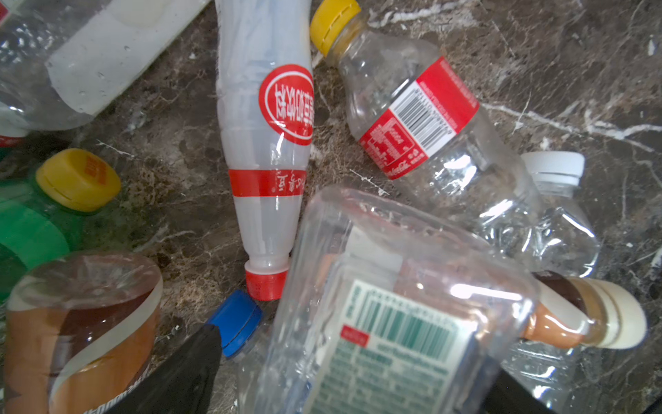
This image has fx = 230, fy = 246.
What side-to-side motion aligns the claw with the bottle at (x=265, y=92)?
A. right 3.0 cm B. left 3.0 cm
B.
To aim straight at the bottle at (x=265, y=92), how far up or down in the end effector's frame should the gripper travel?
A. down 8.4 cm B. up 8.4 cm
B.
How far does the hand have to reach forward to get level with the bottle at (x=265, y=92)?
A. 6.2 cm B. 3.0 cm
A.
